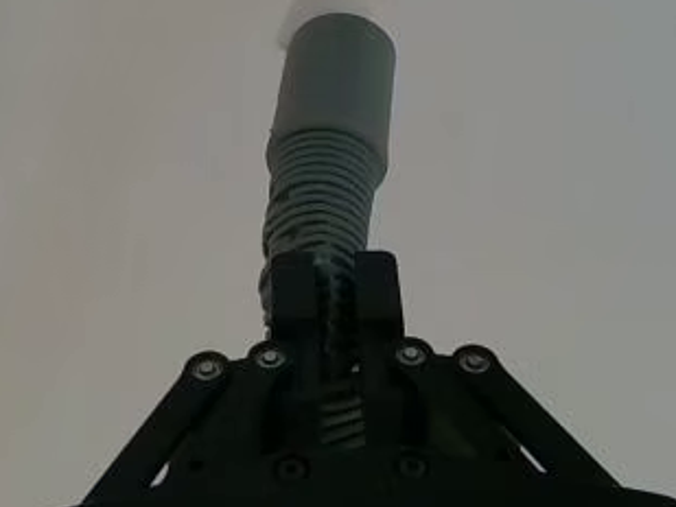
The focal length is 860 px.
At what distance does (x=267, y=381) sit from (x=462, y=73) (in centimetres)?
34.1

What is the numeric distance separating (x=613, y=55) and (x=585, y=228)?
94 millimetres

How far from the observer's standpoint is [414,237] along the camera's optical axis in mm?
464

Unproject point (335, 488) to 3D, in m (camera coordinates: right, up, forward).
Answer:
(0.000, -0.030, 0.116)

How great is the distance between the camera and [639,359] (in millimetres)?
469

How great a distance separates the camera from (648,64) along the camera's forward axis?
46.0 centimetres

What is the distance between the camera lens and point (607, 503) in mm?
115

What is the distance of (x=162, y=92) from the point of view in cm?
43.4

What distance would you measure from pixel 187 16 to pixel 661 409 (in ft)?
1.06

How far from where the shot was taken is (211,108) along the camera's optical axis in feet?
1.43

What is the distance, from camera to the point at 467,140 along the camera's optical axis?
0.46 meters

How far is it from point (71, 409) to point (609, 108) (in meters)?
0.32

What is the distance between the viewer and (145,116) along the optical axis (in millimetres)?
432

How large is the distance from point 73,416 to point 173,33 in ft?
0.66

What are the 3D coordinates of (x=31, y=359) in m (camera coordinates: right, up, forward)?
(-0.152, -0.052, 0.428)

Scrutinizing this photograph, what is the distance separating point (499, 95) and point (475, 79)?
0.60 inches

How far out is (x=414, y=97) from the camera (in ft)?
1.50

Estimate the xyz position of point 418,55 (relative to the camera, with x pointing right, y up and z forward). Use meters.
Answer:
(0.043, 0.107, 0.454)
